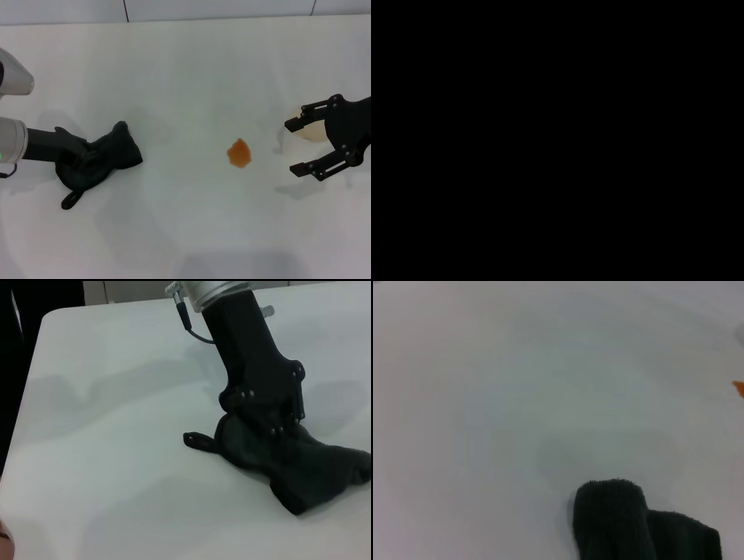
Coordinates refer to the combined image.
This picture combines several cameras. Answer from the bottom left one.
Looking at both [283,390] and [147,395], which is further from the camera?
[147,395]

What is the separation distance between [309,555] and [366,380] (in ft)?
0.814

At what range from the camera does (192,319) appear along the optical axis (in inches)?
27.15

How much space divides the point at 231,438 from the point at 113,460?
109mm

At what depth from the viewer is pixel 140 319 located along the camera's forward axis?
0.695 m

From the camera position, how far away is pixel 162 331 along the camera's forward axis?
66.7 centimetres

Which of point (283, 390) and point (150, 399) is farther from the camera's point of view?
point (150, 399)

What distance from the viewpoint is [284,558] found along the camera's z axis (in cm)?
39.1

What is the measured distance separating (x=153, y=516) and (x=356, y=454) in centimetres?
16.7

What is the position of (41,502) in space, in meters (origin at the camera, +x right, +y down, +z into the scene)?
(-0.119, 0.068, 0.444)

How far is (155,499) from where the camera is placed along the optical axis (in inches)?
17.43

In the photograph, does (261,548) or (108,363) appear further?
(108,363)

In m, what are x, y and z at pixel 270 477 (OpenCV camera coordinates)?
(0.070, 0.047, 0.441)

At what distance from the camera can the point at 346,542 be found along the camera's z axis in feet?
1.316

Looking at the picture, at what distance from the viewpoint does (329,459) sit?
422 mm

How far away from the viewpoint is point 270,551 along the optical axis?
1.301 feet

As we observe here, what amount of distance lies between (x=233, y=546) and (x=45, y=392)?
10.98 inches
